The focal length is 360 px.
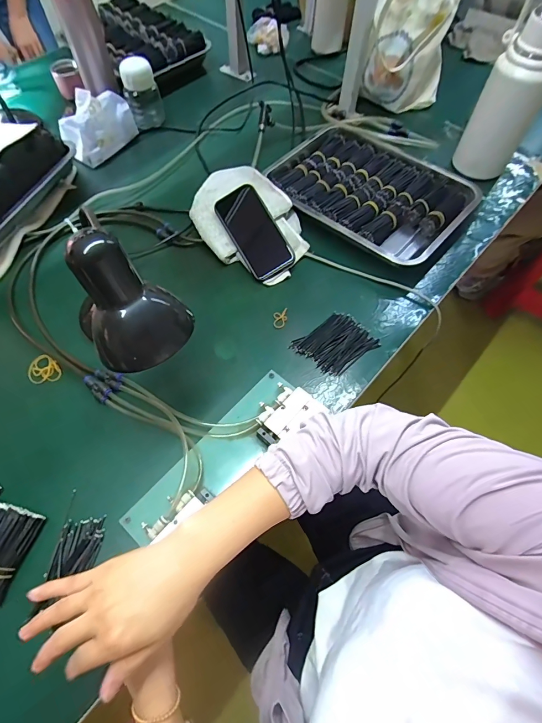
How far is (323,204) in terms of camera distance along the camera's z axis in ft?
2.191

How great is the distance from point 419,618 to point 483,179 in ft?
2.647

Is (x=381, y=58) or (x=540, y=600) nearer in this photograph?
(x=540, y=600)

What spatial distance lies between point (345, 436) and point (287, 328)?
0.273m

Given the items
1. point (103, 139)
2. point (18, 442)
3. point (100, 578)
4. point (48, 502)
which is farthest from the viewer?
point (103, 139)

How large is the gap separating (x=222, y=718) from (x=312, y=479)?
849mm

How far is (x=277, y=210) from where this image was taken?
641mm

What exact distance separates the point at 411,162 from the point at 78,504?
0.816 metres

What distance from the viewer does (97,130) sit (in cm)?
75.2

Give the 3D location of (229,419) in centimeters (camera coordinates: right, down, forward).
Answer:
(-5.7, 8.2, 48.6)

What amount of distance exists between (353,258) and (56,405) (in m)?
0.529

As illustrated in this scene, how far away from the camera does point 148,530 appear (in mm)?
396

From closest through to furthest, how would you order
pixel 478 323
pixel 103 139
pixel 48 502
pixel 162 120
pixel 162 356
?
pixel 162 356, pixel 48 502, pixel 103 139, pixel 162 120, pixel 478 323

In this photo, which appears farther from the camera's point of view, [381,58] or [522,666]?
[381,58]

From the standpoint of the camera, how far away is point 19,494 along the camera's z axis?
1.437ft

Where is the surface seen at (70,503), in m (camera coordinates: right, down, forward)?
(-0.256, 0.183, 0.439)

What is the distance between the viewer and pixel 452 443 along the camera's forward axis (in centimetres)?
29.5

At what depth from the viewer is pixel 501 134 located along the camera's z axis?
678 mm

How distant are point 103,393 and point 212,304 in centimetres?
22.2

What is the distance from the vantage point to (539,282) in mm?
1541

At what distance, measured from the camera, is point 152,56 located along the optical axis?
2.973ft

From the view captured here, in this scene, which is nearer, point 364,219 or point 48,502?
point 48,502

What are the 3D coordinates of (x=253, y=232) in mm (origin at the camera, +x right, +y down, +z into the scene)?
(-31, -219, 633)
